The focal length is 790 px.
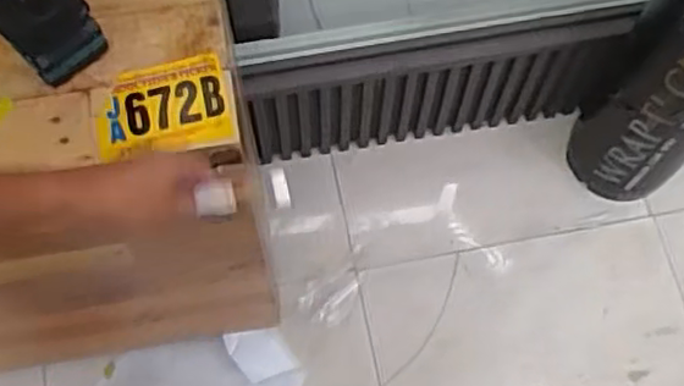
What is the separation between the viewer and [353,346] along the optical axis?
139.1 centimetres

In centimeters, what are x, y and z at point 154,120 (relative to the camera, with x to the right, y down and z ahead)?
(-19.7, -7.6, 82.7)

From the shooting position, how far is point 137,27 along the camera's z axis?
2.904 feet

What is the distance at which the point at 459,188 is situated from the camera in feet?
5.04

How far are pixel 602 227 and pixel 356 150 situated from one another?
1.627 ft

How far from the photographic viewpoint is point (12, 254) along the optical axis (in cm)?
87.6

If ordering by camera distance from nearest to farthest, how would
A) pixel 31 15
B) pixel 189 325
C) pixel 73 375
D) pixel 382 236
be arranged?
pixel 31 15 → pixel 189 325 → pixel 73 375 → pixel 382 236

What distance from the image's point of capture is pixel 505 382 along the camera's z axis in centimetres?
138.7

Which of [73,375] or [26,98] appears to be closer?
[26,98]

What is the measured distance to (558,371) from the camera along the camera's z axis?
4.578 ft

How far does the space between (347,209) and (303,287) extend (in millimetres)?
178

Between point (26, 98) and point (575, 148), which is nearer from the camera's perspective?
point (26, 98)

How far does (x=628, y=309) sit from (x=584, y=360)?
0.12 meters

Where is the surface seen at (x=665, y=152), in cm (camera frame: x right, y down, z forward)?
(52.4, -6.6, 128.2)

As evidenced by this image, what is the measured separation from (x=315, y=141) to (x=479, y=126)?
330mm

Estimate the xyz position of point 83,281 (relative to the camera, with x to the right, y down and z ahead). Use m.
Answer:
(-0.320, 0.110, 0.975)

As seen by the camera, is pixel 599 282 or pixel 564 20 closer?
pixel 564 20

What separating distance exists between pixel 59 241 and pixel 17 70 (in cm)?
18.8

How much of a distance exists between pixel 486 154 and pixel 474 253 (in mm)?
203

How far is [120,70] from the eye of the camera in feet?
2.79

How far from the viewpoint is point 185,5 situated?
0.88 m

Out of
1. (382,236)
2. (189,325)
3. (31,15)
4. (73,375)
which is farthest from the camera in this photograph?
(382,236)

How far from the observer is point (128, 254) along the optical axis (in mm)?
896
